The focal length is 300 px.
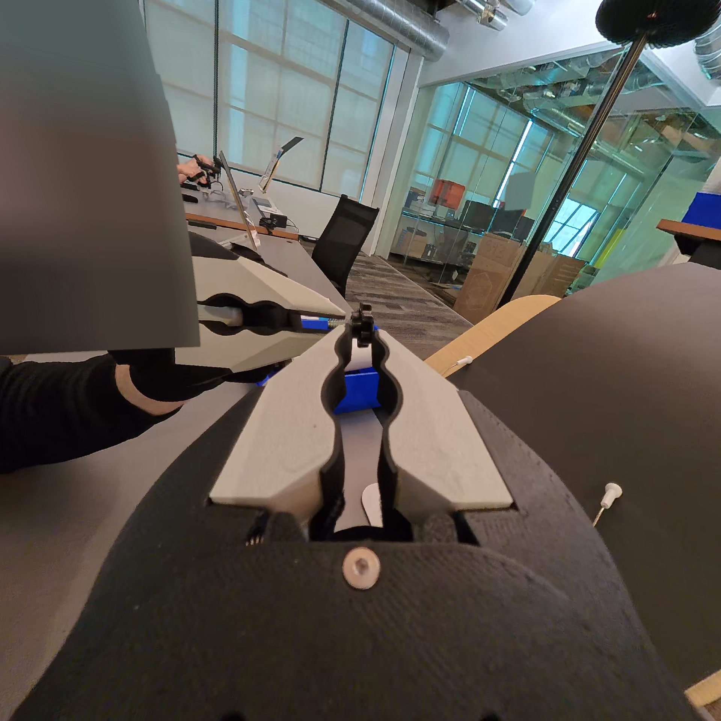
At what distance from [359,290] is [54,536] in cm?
343.1

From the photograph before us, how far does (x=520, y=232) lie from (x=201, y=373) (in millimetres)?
5676

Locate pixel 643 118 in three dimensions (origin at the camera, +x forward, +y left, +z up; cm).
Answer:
(354.9, -332.0, 284.4)

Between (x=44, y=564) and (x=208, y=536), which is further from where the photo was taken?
(x=44, y=564)

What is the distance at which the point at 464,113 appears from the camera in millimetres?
4581

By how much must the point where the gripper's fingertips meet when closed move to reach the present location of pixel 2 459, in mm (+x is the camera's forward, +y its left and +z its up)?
(164, 375, -119)

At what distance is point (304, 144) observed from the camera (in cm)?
450.0

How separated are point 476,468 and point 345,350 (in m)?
0.072

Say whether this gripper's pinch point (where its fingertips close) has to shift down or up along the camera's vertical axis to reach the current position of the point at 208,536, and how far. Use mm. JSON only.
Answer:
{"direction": "down", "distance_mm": 48}

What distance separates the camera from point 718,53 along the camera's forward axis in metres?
2.142

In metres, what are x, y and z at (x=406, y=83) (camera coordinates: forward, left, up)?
(4.334, -0.664, 3.968)

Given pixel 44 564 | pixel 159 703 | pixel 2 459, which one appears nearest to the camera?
pixel 159 703

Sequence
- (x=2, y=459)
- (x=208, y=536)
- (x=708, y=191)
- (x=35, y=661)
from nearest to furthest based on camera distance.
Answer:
(x=208, y=536) < (x=35, y=661) < (x=2, y=459) < (x=708, y=191)

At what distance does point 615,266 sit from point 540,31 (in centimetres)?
263.1

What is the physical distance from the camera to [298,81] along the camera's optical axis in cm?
408.6

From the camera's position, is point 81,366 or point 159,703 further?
point 81,366

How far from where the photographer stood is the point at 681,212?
3458 mm

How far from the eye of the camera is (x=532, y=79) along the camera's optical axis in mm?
3771

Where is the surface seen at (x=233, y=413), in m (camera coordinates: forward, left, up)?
(0.086, 0.036, -0.015)

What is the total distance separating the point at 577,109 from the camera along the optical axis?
4182 millimetres

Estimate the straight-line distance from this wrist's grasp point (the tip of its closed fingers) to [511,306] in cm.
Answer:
34.1

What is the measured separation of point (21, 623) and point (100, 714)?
0.381m

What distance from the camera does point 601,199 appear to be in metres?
4.223

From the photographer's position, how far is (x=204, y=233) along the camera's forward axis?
147.4 centimetres

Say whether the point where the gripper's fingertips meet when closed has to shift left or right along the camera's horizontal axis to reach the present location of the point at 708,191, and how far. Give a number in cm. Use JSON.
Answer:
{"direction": "right", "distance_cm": 124.6}

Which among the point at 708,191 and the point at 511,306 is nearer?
the point at 511,306

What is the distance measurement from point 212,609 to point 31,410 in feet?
1.314
